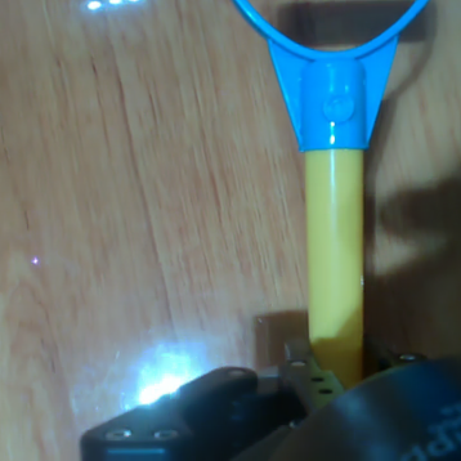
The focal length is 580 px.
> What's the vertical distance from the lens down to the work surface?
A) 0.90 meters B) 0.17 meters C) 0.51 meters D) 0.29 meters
D
